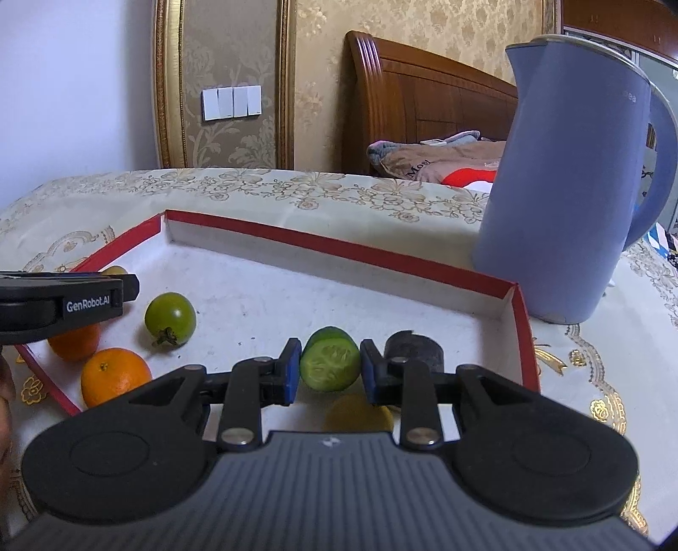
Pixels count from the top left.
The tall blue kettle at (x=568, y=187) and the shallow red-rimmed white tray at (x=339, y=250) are 19 centimetres apart.
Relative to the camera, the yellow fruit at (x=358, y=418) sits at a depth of 13 centimetres.
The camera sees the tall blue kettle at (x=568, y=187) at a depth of 18 centimetres.
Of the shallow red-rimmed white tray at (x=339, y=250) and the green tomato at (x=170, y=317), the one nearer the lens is the green tomato.
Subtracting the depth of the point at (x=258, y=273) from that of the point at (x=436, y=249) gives 6 centimetres.
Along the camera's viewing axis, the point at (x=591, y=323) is 22 centimetres out.
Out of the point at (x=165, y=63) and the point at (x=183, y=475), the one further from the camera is the point at (x=165, y=63).
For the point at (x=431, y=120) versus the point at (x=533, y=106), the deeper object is the point at (x=431, y=120).
